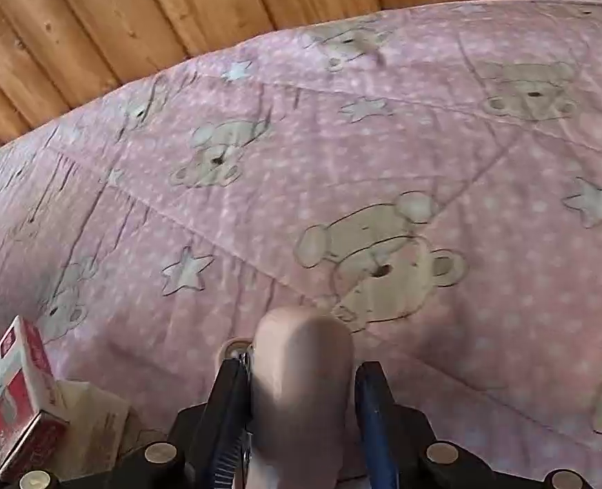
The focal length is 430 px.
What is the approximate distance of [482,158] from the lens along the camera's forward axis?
17.2 cm

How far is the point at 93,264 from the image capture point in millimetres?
224

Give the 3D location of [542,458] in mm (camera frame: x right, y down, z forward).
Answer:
(69, 60, 95)

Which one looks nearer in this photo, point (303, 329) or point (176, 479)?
point (176, 479)

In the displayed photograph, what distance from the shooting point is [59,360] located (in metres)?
0.185

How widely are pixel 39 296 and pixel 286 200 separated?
166 millimetres

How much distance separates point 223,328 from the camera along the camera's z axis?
6.47 inches

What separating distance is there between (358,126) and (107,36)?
0.297 m

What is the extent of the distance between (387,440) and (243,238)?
0.125 meters

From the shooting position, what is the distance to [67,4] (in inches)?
12.60

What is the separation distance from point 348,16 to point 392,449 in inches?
12.70

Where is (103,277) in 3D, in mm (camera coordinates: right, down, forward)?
(-107, 17, 213)

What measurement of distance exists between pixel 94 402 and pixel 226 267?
3.19 inches

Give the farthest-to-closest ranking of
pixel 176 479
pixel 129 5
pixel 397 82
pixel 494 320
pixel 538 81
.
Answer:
pixel 129 5
pixel 397 82
pixel 538 81
pixel 494 320
pixel 176 479

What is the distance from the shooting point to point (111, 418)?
5.62 inches

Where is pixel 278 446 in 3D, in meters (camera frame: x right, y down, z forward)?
(-0.005, 0.049, 0.094)

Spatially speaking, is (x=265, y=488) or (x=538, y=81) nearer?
(x=265, y=488)

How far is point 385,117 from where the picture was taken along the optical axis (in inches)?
8.29

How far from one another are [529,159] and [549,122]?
0.098 ft

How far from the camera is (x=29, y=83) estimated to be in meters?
0.406

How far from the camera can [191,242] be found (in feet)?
0.666

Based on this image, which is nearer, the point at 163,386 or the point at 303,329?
the point at 303,329

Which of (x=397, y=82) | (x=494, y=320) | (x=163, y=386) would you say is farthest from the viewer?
(x=397, y=82)
